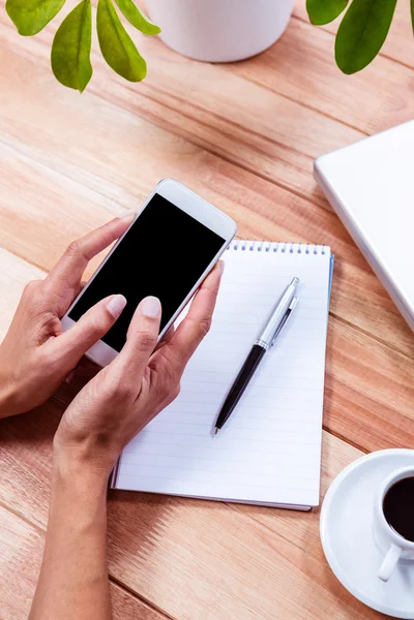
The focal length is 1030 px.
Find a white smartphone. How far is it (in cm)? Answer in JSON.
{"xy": [155, 261], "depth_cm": 69.9}
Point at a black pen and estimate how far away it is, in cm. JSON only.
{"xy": [259, 350], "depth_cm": 72.6}
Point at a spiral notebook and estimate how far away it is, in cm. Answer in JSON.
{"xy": [267, 402], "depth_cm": 72.2}
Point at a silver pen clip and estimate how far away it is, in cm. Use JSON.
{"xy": [285, 318], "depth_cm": 73.8}
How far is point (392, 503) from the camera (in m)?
0.65
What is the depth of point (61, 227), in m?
0.79
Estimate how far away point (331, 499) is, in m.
0.68
